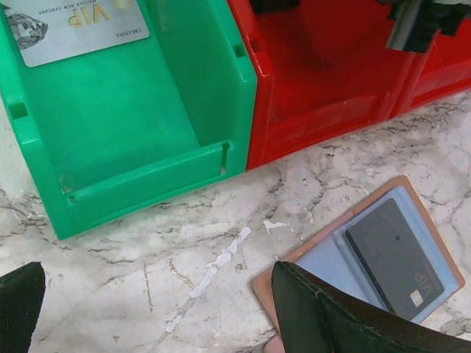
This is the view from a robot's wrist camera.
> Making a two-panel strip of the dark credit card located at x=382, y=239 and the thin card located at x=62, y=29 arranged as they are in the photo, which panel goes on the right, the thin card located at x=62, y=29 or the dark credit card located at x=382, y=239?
The dark credit card
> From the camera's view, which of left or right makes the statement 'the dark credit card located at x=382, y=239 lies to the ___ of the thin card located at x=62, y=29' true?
Right
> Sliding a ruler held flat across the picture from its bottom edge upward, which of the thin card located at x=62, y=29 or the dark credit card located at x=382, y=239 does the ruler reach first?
The dark credit card
